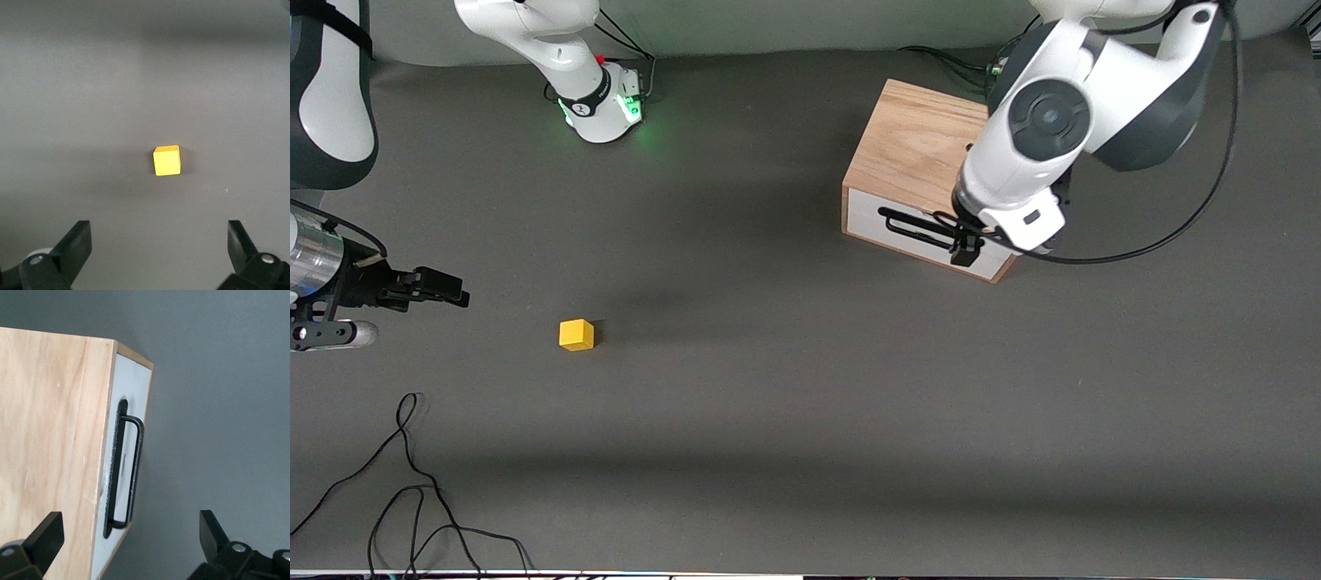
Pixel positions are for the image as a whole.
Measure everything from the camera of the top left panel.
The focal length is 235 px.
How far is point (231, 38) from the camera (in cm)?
46.9
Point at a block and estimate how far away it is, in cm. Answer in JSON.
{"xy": [166, 161], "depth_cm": 47.7}
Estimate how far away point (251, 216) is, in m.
0.546
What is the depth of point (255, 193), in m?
0.534
